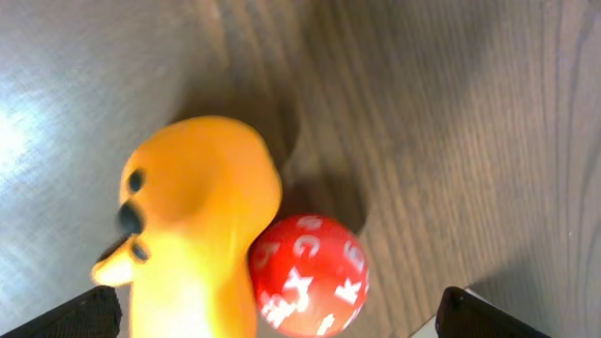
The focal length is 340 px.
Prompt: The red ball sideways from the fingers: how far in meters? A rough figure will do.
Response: 0.02 meters right

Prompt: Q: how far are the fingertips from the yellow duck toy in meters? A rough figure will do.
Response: about 0.05 meters

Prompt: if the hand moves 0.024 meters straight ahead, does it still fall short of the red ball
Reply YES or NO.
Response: YES

